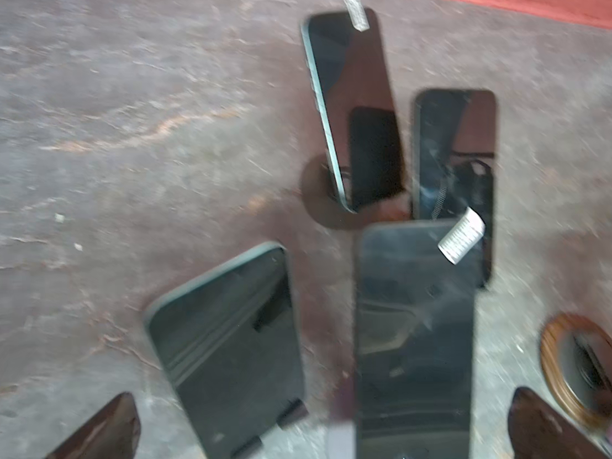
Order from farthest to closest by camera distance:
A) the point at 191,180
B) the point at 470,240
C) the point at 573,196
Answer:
1. the point at 573,196
2. the point at 191,180
3. the point at 470,240

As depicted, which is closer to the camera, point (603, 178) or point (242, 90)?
point (242, 90)

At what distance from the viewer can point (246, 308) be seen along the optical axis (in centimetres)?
19.1

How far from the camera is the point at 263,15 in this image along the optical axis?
0.45 meters

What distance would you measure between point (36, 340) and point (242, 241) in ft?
0.51

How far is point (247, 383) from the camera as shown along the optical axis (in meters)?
0.22

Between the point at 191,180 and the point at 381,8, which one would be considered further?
the point at 381,8

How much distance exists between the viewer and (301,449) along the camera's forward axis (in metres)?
0.28

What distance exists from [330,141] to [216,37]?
23.1 centimetres

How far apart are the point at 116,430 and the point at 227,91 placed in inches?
13.94

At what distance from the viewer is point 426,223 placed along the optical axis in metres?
0.20

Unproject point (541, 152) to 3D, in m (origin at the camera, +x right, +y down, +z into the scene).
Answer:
(0.299, -0.093, 0.453)

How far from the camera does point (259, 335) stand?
0.682ft

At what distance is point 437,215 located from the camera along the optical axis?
0.905 feet

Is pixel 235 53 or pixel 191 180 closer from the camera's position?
pixel 191 180

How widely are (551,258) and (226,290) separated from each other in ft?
1.21

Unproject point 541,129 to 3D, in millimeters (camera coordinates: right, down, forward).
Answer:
(313, -125, 471)

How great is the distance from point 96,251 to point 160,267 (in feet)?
0.16

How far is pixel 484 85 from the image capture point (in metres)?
0.48

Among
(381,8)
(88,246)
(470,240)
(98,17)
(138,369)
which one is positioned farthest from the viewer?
(381,8)

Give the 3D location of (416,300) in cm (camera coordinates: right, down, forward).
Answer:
(6.1, 3.5, 20.4)

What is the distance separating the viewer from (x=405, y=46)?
48.1 cm

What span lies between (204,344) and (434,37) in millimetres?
497
